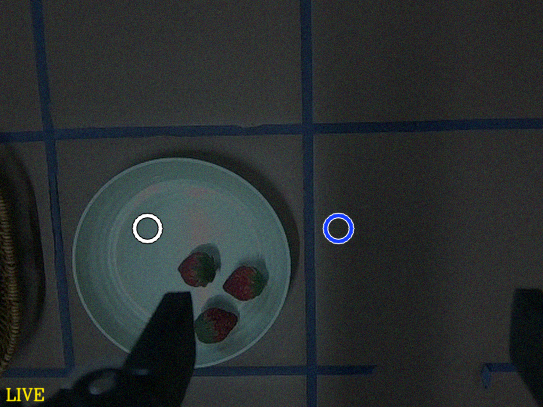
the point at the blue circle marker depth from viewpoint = 49.1 cm.
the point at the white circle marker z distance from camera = 50.1 cm.
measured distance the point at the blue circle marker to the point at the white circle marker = 17.6 cm.
